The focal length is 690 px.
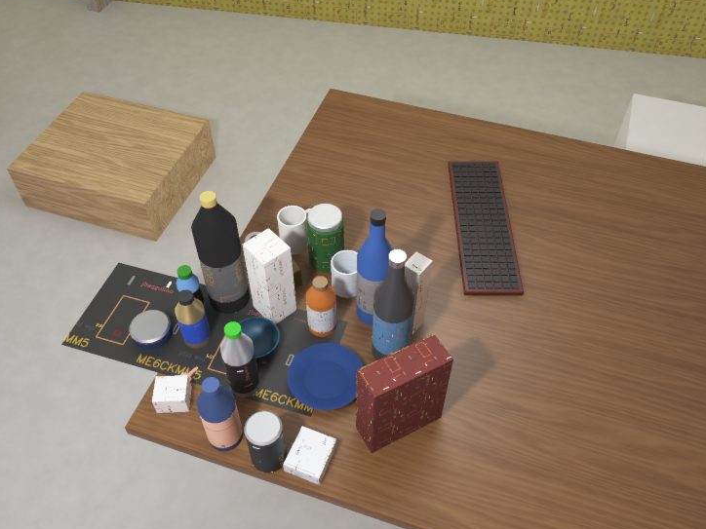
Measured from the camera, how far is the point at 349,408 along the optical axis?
1.352 metres

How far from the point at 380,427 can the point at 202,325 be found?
1.400 feet

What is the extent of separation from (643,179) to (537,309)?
0.536 metres

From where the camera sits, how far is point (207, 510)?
2.157 m

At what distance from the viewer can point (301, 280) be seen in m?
1.536

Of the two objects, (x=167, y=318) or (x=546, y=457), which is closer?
(x=546, y=457)

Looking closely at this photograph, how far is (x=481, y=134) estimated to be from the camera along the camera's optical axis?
189.1 cm

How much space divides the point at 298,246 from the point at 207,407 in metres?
0.513

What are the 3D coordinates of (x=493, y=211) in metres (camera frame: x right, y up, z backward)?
(0.342, 0.128, -1.677)

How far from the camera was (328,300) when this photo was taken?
138.2 cm

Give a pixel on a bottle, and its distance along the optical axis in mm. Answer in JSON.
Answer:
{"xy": [372, 265], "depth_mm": 1335}

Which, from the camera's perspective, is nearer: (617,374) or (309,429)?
(309,429)

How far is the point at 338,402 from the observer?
52.89 inches

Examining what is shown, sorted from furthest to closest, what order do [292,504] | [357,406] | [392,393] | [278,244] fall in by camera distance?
[292,504], [278,244], [357,406], [392,393]

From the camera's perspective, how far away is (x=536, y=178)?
1.778 meters

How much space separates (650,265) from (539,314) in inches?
12.28

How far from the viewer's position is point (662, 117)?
96.93 inches

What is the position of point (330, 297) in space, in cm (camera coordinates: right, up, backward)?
(-4.6, -6.6, -138.4)

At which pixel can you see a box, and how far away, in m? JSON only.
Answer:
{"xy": [172, 394], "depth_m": 1.320}
